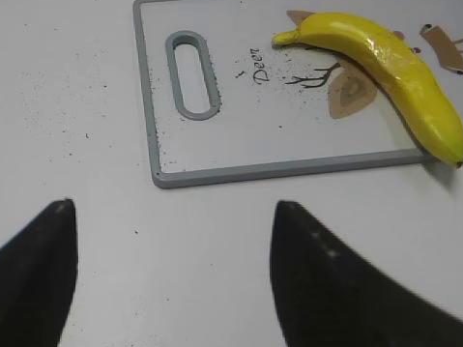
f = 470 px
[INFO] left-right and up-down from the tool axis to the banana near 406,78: right: 7.6 inches; down: 1.6 inches
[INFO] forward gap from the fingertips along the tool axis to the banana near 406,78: 10.9 inches
